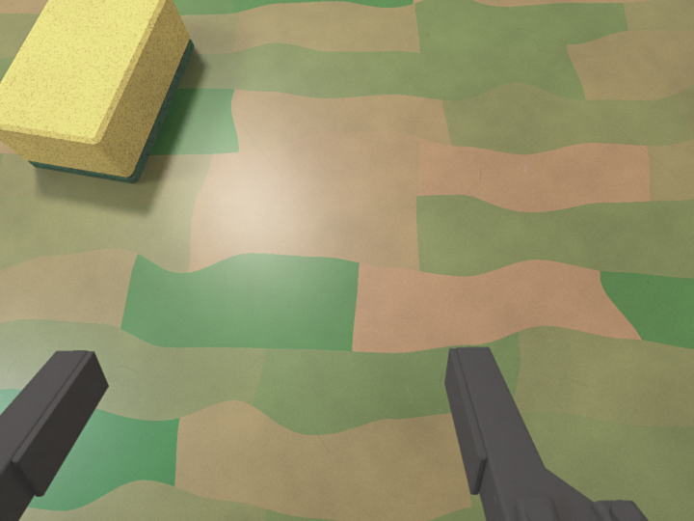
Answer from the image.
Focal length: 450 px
The in-plane displacement between the gripper axis and the sponge amounts to 4.0 in left and 1.9 in up.
Getting the TCP in line with the surface at 481,65 takes 3.8 in right and 2.0 in up.
The sponge lies ahead of the gripper tips, along the gripper axis, by 5.4 in.
